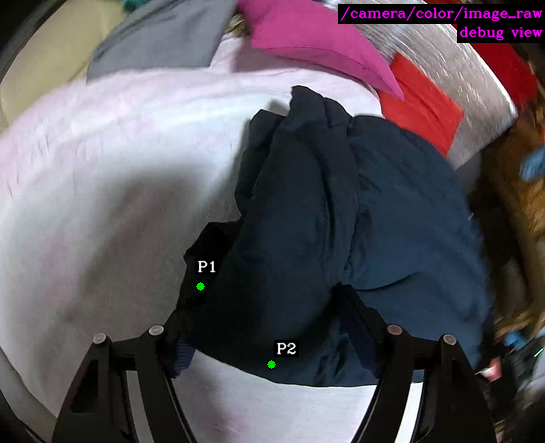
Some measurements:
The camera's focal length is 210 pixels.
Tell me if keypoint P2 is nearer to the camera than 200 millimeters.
yep
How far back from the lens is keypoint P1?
roughly 103 millimeters
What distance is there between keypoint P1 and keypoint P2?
roughly 54 millimeters
